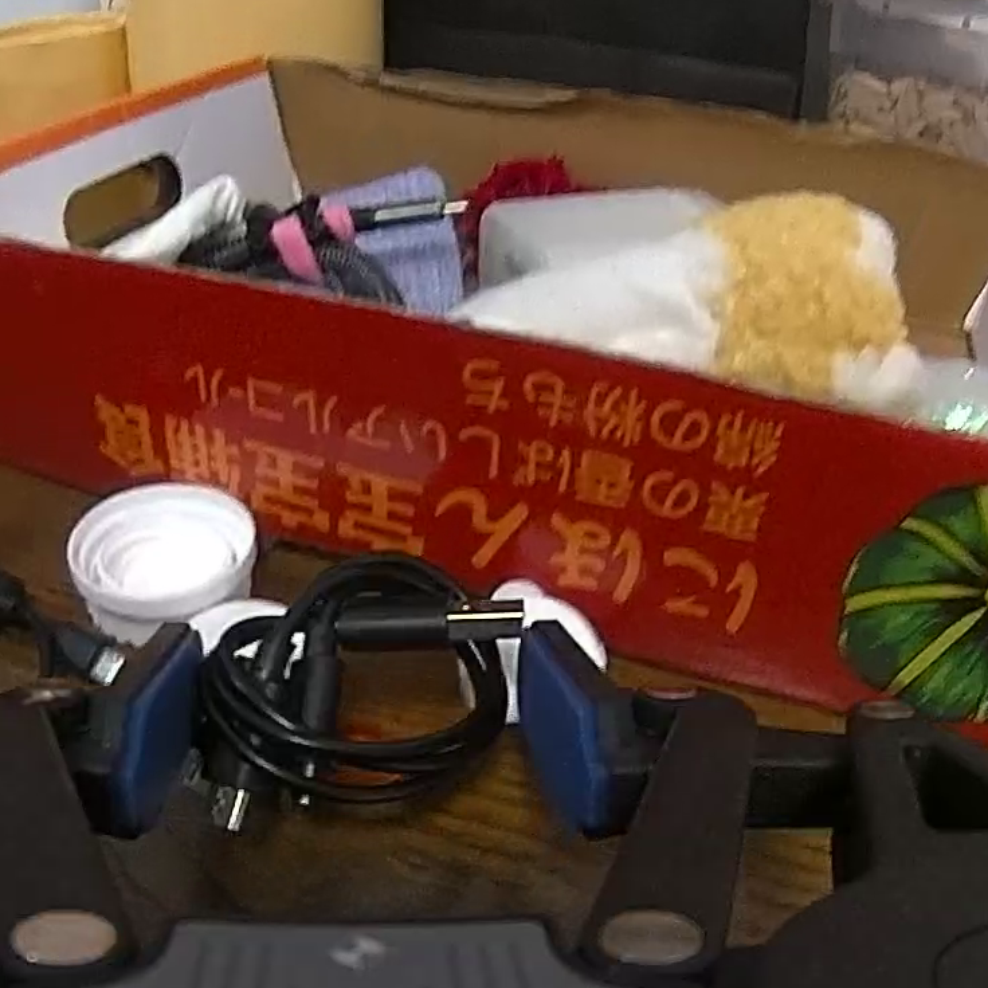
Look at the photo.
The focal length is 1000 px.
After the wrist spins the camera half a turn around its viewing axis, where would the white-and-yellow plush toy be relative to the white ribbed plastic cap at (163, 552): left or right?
left
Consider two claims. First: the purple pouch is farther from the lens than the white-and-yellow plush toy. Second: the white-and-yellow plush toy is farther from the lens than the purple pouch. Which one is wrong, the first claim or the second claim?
the second claim
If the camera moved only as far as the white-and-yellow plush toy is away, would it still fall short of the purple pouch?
yes
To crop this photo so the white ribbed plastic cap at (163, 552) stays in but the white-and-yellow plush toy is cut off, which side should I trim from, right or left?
right
